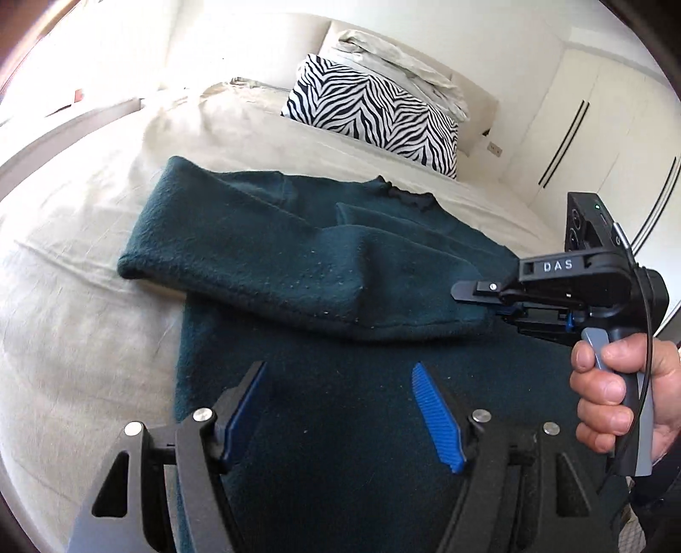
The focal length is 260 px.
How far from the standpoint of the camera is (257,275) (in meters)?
0.154

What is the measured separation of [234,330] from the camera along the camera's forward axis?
0.139 metres

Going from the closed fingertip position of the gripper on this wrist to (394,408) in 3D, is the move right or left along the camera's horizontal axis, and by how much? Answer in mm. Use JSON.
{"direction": "right", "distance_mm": 33}

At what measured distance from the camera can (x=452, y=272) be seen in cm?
22.8

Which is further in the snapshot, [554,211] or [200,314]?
[554,211]

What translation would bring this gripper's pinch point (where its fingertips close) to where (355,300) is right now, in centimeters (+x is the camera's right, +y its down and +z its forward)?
(1.1, -3.1, 3.7)

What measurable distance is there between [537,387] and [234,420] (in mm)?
270

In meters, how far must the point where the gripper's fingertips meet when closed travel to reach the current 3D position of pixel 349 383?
0.022

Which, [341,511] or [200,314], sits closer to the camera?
[341,511]

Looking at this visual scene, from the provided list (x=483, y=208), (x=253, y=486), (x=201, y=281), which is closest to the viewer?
(x=253, y=486)

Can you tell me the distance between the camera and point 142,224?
123 mm

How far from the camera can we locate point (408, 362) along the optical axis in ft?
0.554

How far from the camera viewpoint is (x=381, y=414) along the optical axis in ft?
0.451

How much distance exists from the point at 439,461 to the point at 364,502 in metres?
0.054

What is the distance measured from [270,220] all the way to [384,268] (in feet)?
0.317

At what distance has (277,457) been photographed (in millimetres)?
103

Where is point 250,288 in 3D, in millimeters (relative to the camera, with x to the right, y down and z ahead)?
(-51, -4, 145)

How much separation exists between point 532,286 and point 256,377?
16.0 cm

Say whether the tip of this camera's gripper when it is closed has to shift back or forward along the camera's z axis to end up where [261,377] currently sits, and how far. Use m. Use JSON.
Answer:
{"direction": "back", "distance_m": 0.030}

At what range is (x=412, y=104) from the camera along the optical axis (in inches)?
26.63

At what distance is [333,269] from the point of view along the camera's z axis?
184 millimetres

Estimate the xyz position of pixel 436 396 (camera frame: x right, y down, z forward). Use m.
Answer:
(0.036, 0.038, 0.088)

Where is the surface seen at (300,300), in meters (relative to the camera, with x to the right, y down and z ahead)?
(-0.022, 0.003, 0.155)

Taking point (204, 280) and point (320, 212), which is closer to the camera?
point (204, 280)

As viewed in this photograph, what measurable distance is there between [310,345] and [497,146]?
8.445 feet

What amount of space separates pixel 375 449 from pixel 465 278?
0.569 feet

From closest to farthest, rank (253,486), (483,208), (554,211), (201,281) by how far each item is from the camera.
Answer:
(253,486), (201,281), (483,208), (554,211)
